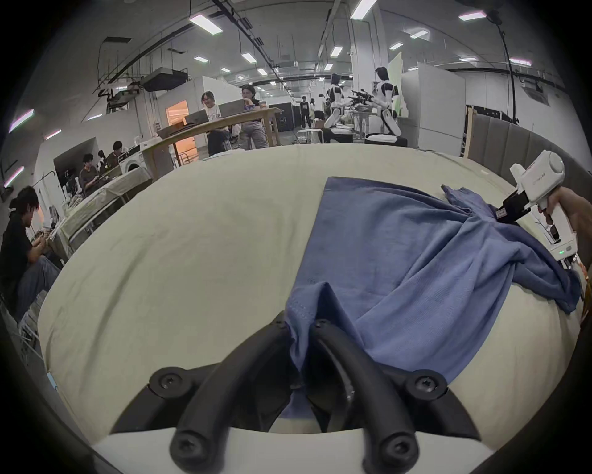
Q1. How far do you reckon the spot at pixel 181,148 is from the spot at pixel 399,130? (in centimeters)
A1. About 749.3 centimeters

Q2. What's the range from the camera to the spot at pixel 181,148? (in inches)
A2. About 221.4 inches

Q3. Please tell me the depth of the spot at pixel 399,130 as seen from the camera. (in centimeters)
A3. About 220.7 centimeters

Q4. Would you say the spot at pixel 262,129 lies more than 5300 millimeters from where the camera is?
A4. No

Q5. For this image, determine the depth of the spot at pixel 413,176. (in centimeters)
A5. About 40.4 centimeters

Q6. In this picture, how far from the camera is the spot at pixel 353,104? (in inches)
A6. About 101.3 inches

